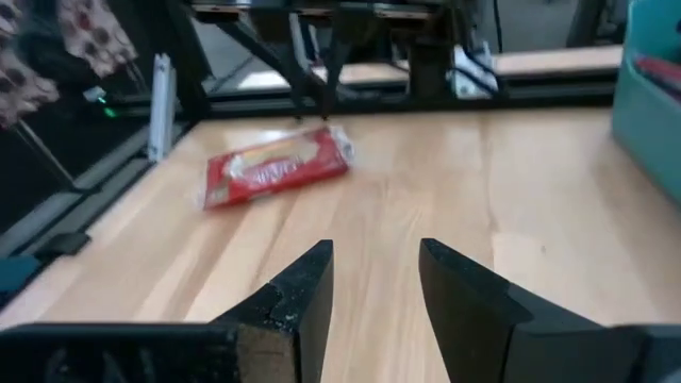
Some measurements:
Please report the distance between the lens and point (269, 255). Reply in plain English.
About 30.5 cm from the camera.
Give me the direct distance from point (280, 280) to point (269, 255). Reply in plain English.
23.9 cm or so.
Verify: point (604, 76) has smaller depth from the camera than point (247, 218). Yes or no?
No.
